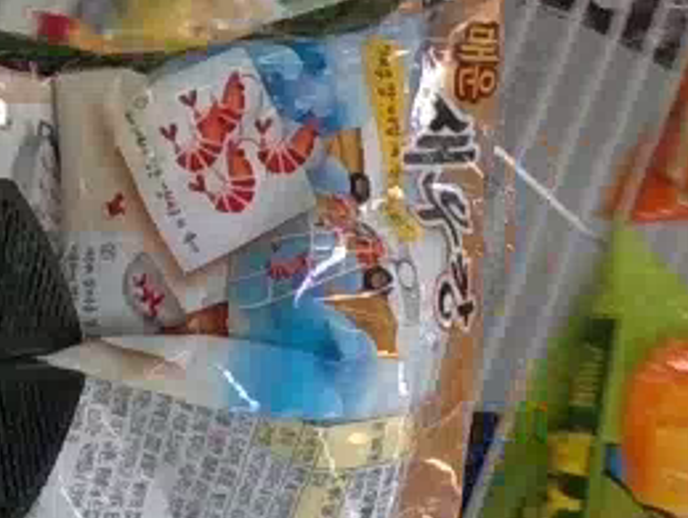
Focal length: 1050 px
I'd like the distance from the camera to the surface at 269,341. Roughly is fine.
197 mm
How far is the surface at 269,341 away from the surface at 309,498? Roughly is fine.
31 mm
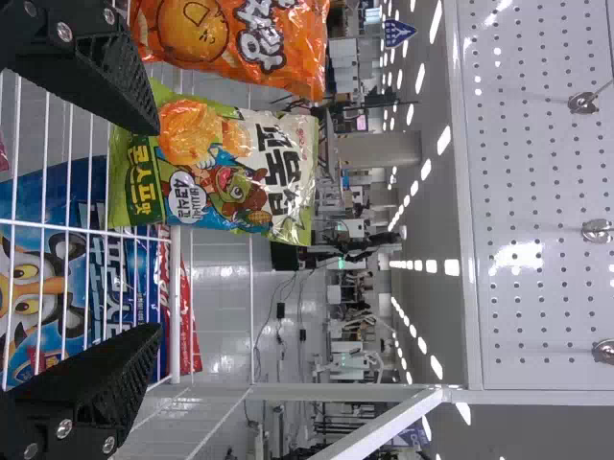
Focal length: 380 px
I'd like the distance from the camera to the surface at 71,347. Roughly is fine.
403 mm
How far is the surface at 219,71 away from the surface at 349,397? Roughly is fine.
397 mm
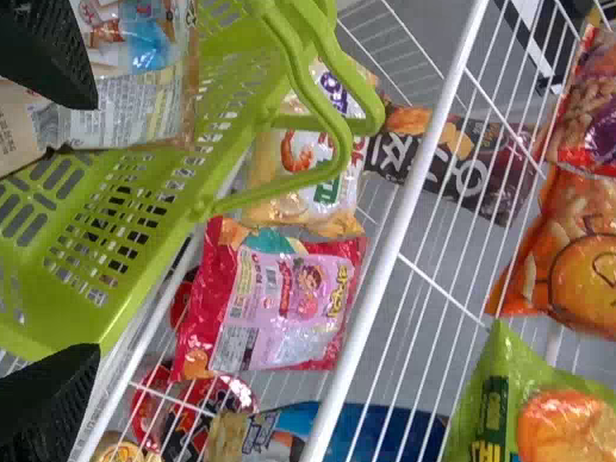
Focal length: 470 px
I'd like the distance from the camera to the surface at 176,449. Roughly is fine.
542 mm
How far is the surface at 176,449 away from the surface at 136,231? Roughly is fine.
320 mm
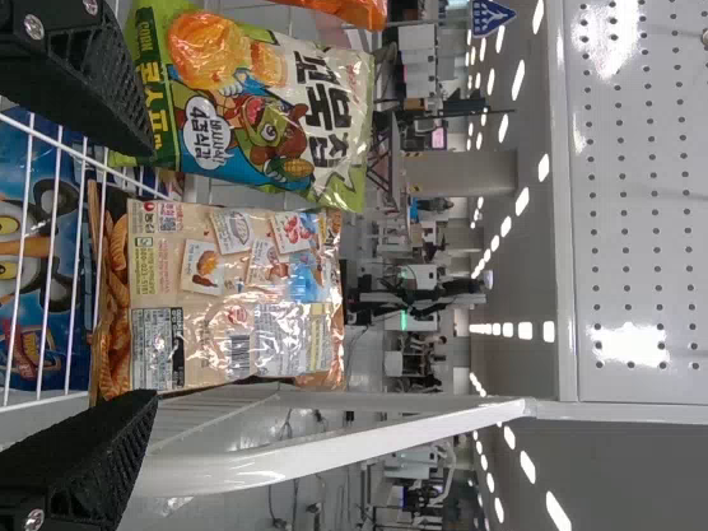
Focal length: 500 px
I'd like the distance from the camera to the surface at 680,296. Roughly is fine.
416 mm
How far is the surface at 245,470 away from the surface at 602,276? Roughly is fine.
339 mm
